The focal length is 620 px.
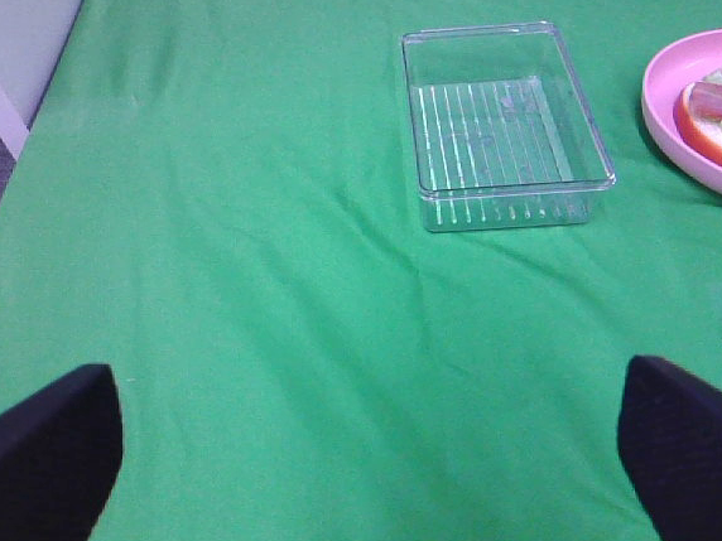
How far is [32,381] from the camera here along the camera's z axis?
0.399 m

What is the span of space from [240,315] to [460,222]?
6.53 inches

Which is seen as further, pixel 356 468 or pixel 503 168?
pixel 503 168

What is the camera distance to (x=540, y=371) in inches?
15.14

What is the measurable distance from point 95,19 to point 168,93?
16.1 centimetres

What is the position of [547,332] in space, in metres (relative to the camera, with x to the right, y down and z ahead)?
(0.119, 0.039, 0.401)

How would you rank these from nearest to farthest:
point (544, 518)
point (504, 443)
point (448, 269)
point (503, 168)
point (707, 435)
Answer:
point (707, 435), point (544, 518), point (504, 443), point (448, 269), point (503, 168)

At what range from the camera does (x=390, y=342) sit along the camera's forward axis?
1.317 ft

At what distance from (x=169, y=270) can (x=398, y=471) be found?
213mm

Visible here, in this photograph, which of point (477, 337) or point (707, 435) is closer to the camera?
point (707, 435)

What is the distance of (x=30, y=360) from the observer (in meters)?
0.408

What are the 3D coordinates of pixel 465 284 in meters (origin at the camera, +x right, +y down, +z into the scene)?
(0.071, 0.009, 0.425)

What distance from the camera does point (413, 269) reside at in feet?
1.428

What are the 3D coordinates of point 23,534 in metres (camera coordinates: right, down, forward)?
(-0.048, 0.037, 0.092)

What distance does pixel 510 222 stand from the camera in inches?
17.52

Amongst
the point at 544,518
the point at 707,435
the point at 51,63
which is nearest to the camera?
the point at 707,435

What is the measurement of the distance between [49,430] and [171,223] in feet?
1.285

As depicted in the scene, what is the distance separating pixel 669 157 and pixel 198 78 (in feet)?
1.348

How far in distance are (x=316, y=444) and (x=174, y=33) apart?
1.498 feet

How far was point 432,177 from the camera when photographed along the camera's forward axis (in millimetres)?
488

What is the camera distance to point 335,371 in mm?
391

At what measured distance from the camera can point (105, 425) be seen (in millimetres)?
116
